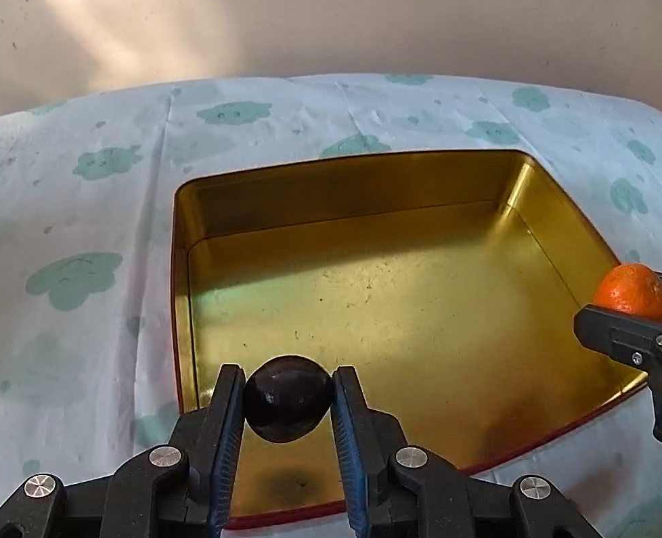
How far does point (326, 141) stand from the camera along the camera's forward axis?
33.4 centimetres

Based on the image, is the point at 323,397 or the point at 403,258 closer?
the point at 323,397

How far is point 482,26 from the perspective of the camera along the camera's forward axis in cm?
49.5

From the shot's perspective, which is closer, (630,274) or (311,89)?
(630,274)

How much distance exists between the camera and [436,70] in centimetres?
54.2

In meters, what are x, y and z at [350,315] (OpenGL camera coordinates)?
(0.011, -0.025, -0.226)

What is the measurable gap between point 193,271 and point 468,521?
211 millimetres

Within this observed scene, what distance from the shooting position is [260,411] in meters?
0.107

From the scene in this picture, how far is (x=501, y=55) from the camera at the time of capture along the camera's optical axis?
53.2 cm

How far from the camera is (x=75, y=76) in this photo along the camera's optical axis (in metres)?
0.456

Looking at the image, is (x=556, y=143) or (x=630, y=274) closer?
(x=630, y=274)

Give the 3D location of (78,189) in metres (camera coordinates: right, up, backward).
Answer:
(-0.198, 0.063, -0.281)

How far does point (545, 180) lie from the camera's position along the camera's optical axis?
0.828 feet

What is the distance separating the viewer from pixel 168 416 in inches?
7.10

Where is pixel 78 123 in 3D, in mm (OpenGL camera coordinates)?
(-251, 149, -344)

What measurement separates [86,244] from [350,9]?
0.433m

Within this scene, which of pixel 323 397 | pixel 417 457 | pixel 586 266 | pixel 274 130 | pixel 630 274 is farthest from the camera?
pixel 274 130

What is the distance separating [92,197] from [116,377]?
0.157 metres

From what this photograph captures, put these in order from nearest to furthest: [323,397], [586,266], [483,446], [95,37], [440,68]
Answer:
[323,397]
[483,446]
[586,266]
[95,37]
[440,68]

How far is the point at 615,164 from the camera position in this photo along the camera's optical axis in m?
0.362

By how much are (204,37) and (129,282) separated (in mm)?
390
